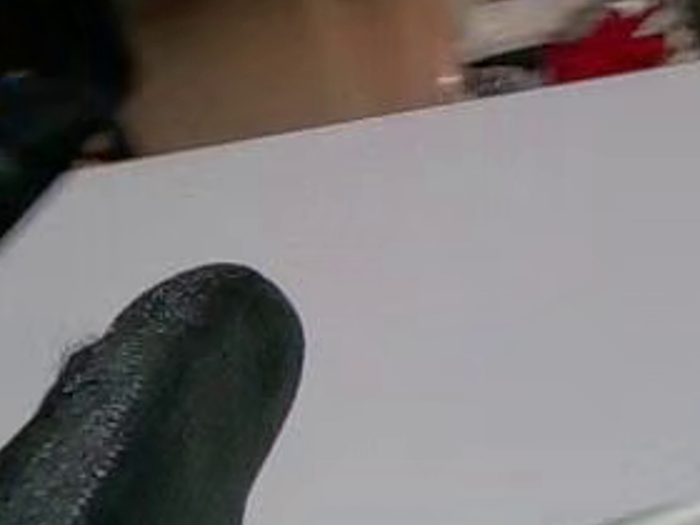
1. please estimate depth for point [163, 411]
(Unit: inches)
3.0 inches
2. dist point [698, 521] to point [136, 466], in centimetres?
18.5 centimetres
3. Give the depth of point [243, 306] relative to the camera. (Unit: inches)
3.8 inches
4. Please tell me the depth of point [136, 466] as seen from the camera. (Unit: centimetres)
7.0 centimetres
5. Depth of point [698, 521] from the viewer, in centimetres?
22.4 centimetres
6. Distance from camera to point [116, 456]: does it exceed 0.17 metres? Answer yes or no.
no
